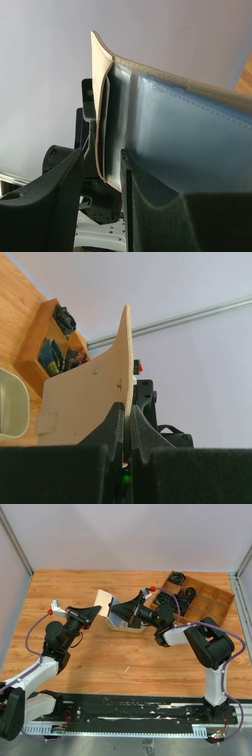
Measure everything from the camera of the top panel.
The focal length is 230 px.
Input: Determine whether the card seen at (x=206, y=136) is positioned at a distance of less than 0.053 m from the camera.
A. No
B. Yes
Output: A
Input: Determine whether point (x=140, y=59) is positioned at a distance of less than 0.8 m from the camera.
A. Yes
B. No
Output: A
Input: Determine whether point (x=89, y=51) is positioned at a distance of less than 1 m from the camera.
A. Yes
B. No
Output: A
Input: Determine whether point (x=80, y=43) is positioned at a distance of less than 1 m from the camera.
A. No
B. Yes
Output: B
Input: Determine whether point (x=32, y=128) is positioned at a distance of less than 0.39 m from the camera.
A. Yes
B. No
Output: B
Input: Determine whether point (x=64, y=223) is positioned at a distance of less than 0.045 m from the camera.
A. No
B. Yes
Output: A
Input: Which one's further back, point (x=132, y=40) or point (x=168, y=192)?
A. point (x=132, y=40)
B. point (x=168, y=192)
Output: A
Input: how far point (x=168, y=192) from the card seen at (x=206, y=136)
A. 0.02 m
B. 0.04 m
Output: B
